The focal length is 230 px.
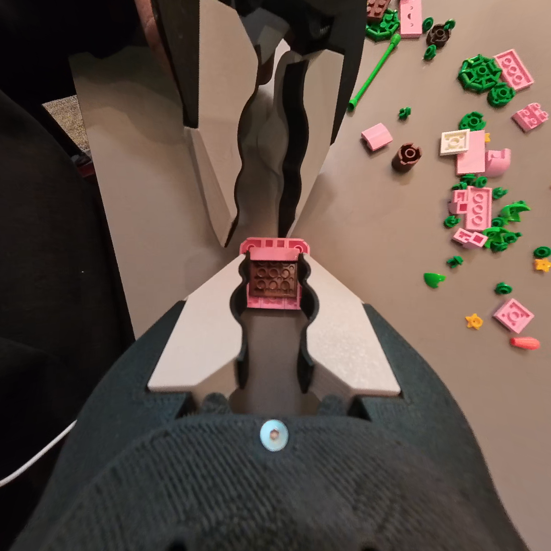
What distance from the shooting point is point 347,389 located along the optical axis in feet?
0.208

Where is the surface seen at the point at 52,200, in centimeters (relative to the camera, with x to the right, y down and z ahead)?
(-15.9, -5.3, 16.5)

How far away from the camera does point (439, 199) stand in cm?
16.7

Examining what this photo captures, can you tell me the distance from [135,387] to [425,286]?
0.173m

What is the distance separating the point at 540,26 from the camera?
179 mm

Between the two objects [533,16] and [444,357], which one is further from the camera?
[533,16]

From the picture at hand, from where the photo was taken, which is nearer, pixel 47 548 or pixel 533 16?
pixel 47 548

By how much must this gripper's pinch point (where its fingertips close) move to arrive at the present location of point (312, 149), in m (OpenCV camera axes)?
(0.021, -0.058, -0.021)

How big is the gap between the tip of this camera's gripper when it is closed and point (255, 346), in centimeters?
6.6

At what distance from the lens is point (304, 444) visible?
0.159ft

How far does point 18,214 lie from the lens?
0.482 feet

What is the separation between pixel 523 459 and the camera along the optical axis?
0.465 ft

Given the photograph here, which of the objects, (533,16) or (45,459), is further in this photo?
(533,16)

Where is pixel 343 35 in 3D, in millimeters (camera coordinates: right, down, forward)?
(33, -116, 111)

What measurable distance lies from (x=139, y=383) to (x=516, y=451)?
0.713 ft

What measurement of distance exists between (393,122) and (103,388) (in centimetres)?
23.1

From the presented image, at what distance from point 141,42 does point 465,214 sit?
11.58 inches

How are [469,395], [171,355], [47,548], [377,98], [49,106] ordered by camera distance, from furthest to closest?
[49,106], [377,98], [469,395], [171,355], [47,548]

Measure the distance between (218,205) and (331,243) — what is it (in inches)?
3.35

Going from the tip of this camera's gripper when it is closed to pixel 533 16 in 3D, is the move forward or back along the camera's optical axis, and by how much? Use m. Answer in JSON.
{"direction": "forward", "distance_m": 0.028}

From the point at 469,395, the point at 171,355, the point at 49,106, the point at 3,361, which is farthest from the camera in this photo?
the point at 49,106

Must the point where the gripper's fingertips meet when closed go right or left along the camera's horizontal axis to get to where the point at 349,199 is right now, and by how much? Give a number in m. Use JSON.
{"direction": "right", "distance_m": 0.054}

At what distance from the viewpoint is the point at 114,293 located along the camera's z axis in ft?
0.569

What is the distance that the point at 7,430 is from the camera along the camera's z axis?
115 millimetres

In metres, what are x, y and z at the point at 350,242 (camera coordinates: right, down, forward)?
(0.054, -0.024, 0.166)

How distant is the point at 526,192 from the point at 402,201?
8.5 cm

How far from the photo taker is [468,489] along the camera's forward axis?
4.6cm
